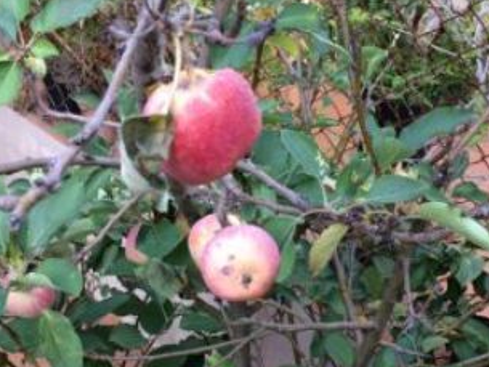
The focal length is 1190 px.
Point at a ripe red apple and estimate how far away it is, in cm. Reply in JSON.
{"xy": [207, 124], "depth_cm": 66.5}
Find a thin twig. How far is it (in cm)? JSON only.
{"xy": [111, 92], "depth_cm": 66.8}
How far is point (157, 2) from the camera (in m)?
0.672
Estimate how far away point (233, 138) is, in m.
0.687
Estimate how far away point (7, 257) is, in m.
0.954
